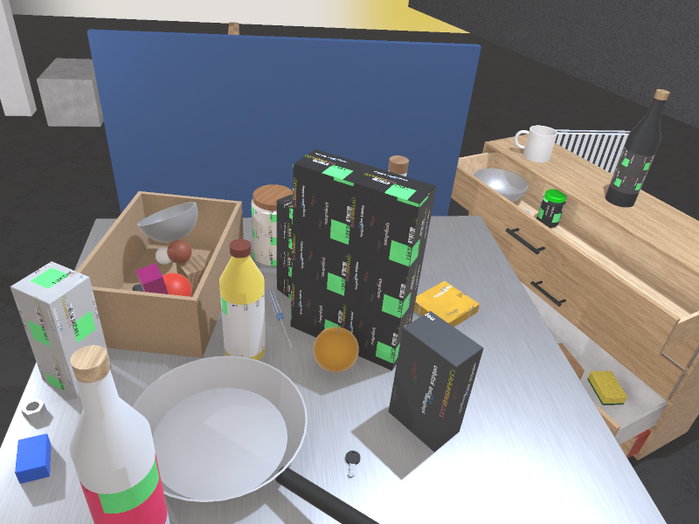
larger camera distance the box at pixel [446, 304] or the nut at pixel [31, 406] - the box
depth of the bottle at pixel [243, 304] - 84.3cm
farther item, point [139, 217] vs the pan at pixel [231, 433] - point [139, 217]
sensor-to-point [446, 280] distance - 113.8cm
